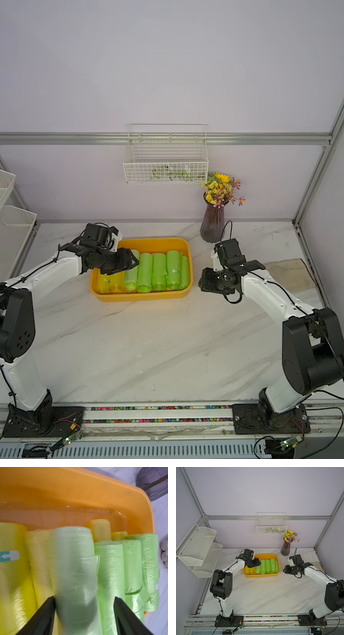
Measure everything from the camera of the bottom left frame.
**Question:** Do we move right or left to line up with the teal-and-white arrow sticker near (3, 556)?
**Answer:** Left

**Question:** how far do I still have to push forward to be even with the teal-and-white arrow sticker near (3, 556)
Give it in centimeters.
**Answer:** 2.2 cm

**Question:** In the wrist camera image, what side-to-side and up-down translation aligns the tool tip with the yellow plastic bag roll near (11, 586) (centimeters)?
**Answer:** 8.5 cm to the left, 0.9 cm up

**Question:** How much up-down offset separates the teal-and-white arrow sticker near (3, 556) from the TCP's approach line in the tool frame (centimeters)?
**Answer:** 3.8 cm up

**Question:** Along the direction of approach, how far does the yellow plastic bag roll near (11, 586) lie ahead of the tips (centimeters)?
**Answer:** 1.2 cm

